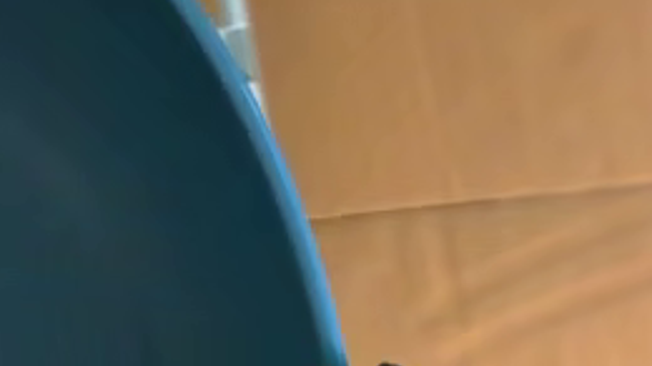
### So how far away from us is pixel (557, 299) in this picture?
Approx. 0.488 m

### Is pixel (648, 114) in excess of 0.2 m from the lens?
Yes

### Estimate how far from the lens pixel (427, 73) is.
Approx. 0.495 m

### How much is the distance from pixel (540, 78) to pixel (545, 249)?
Approx. 0.102 m

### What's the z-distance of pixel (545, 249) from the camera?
Approx. 0.485 m

